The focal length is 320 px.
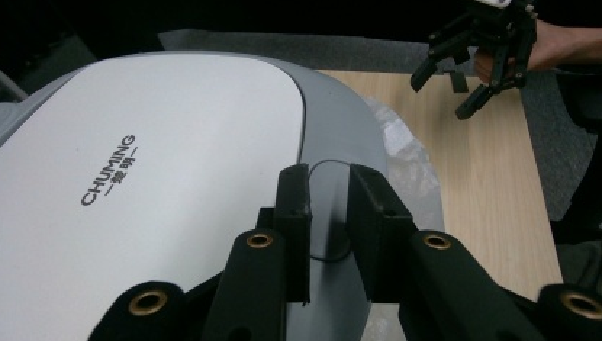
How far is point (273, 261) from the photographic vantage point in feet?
0.204

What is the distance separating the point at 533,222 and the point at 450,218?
8.8 centimetres

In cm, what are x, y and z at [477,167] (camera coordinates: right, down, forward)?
(22.8, -0.4, 40.5)

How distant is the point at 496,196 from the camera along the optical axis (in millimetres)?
379

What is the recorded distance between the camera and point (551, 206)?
1.015m

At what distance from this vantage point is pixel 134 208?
0.123 m

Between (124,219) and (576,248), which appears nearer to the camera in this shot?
(124,219)

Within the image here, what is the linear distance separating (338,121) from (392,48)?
1425 mm

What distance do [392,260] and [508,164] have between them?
40.9 cm

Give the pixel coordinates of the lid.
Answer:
(138, 163)

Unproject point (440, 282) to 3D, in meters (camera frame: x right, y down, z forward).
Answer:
(0.026, 0.021, 0.058)

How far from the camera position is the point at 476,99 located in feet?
1.163

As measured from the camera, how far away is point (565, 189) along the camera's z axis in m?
1.045

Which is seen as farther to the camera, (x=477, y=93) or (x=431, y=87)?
(x=431, y=87)

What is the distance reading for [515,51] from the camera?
1.135 feet

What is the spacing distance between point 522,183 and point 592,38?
0.195 m

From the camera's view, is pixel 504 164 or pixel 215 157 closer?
pixel 215 157

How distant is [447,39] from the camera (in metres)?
0.399
